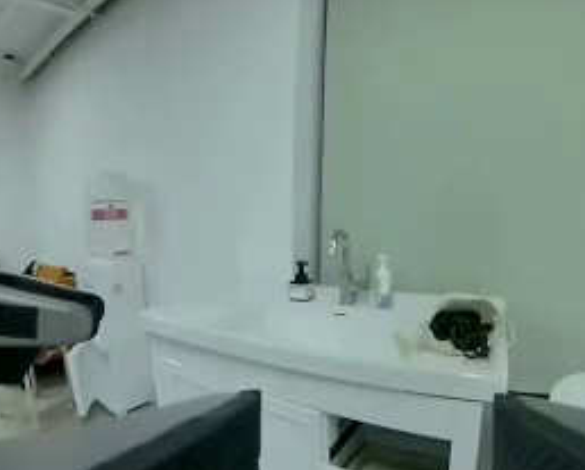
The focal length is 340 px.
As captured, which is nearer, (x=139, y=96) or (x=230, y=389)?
(x=230, y=389)

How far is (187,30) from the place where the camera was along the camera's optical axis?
1807 mm

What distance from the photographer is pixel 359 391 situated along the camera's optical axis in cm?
67.7

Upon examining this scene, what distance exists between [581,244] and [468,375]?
2.499 feet

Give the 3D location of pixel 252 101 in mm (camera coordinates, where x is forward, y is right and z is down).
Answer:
(1491, -190, -594)

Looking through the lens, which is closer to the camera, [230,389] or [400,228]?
[230,389]

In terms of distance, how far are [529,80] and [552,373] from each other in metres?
1.08

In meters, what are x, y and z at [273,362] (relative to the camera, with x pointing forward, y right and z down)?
(0.788, -0.051, 0.297)

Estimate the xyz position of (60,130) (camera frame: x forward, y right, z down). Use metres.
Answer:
(2.975, -2.214, -0.947)

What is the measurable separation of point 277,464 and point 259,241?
0.87 m

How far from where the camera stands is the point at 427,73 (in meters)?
1.19

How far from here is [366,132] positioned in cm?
135.5

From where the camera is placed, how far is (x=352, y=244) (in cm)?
140.3

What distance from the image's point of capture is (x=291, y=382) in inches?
30.72

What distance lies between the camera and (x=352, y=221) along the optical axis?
4.597ft

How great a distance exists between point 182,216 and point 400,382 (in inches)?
57.47

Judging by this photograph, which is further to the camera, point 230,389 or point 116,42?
point 116,42

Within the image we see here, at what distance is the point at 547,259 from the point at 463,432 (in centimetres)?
74.5

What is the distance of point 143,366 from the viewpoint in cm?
202.2

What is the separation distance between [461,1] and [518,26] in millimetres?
261

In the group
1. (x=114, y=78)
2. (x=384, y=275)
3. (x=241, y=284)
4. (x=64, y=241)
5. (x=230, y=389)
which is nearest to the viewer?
(x=230, y=389)

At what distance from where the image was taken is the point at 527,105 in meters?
0.98

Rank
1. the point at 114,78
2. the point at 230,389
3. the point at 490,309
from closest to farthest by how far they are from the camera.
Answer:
the point at 490,309, the point at 230,389, the point at 114,78
